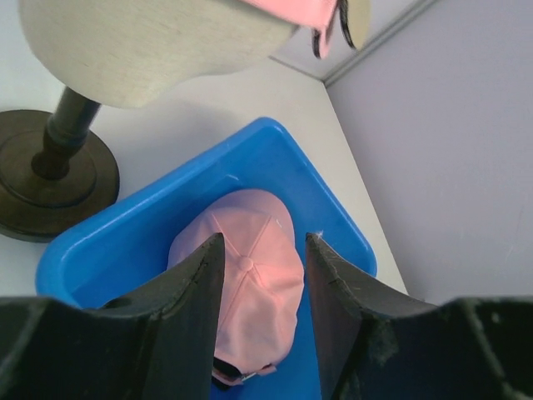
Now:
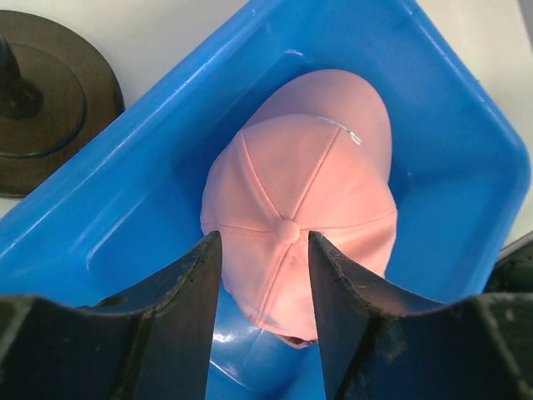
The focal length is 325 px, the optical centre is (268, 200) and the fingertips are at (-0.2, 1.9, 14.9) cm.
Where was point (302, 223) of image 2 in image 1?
[254, 260]
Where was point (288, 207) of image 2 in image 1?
[245, 250]
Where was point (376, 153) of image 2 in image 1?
[288, 235]
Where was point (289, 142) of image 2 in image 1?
[243, 217]
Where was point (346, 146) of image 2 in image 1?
[275, 225]
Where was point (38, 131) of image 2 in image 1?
[59, 191]
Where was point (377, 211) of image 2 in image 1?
[293, 263]
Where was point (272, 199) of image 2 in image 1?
[235, 246]
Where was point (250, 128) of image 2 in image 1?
[215, 209]
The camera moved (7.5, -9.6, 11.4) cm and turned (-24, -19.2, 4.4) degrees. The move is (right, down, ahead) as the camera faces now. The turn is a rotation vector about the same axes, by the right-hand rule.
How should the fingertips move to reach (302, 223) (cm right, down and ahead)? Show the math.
In image 1: (254, 260)
Lens distortion: small
With the camera's turn undone = (254, 260) rotated by (24, 19.2, -4.4) degrees = (367, 117)
Parallax in y = 117 - 223 = -106 px
Pixels from centre = 117 - 200 = -83 px
Depth = (focal length × move down - pixels from centre × move ahead) / parallax = (325 × (-9.6) - (-83) × 11.4) / (-106) = (-3120 - (-946.2)) / (-106) = -2173.8 / (-106) = 20.5 cm
Right of the camera = (x - centre x) × depth / focal length = (302 - 268) × 20.5 / 325 = 2.1 cm
Down from the camera = (y - centre y) × depth / focal length = (223 - 200) × 20.5 / 325 = 1.5 cm
Offset = (right, down, depth) - fingertips = (2.1, 1.5, 20.5) - (-0.2, 1.9, 14.9) = (2.3, -0.4, 5.6) cm
Between the fingers? no
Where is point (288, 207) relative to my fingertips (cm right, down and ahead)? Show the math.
In image 1: (245, 250)
Lens distortion: small
With the camera's turn undone = (245, 250) rotated by (24, 19.2, -4.4) degrees = (357, 107)
Parallax in y = 107 - 207 = -100 px
Pixels from centre = 107 - 200 = -93 px
Depth = (focal length × move down - pixels from centre × move ahead) / parallax = (325 × (-9.6) - (-93) × 11.4) / (-100) = (-3120 - (-1060.2)) / (-100) = -2059.8 / (-100) = 20.6 cm
Right of the camera = (x - centre x) × depth / focal length = (288 - 268) × 20.6 / 325 = 1.3 cm
Down from the camera = (y - centre y) × depth / focal length = (207 - 200) × 20.6 / 325 = 0.4 cm
Offset = (right, down, depth) - fingertips = (1.3, 0.4, 20.6) - (-0.2, 1.9, 14.9) = (1.5, -1.5, 5.7) cm
Between the fingers? no
